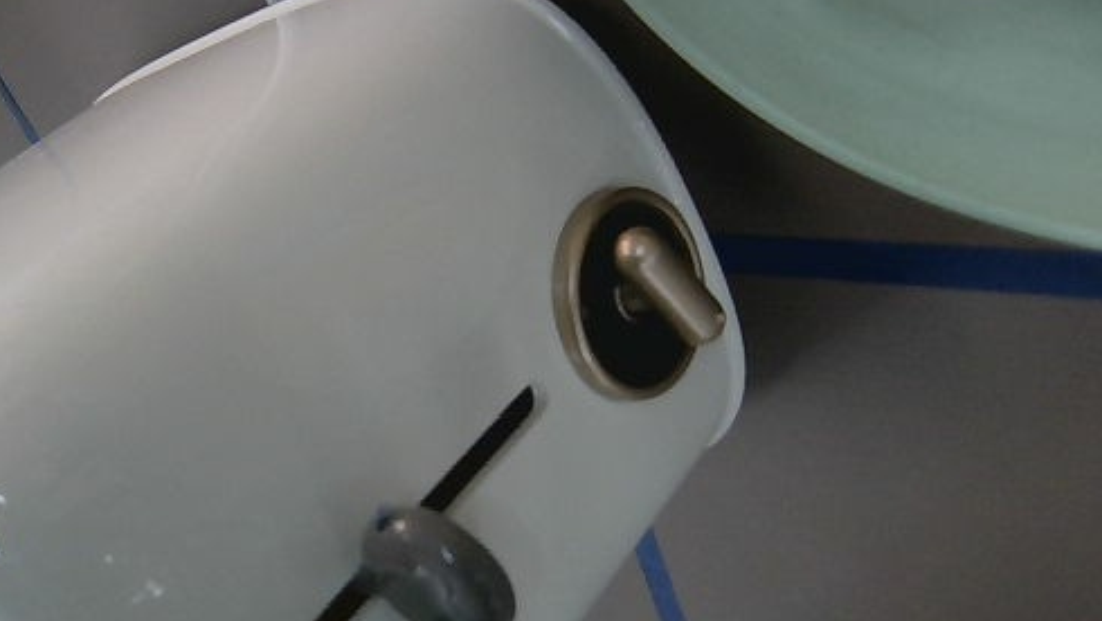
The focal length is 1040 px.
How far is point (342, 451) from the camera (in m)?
0.163
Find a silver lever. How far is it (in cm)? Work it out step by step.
Pixel: (646, 262)
Edge pixels: (621, 235), (716, 334)
Size in pixels = √((716 - 621)² + (334 - 235)²) = 137 px
Physical size ≈ 2.5 cm
Depth = focal length × physical size / size in pixels = 1040 × 2.5 / 137 = 19.0 cm
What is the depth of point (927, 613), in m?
0.255
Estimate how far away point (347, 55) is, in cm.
19.1
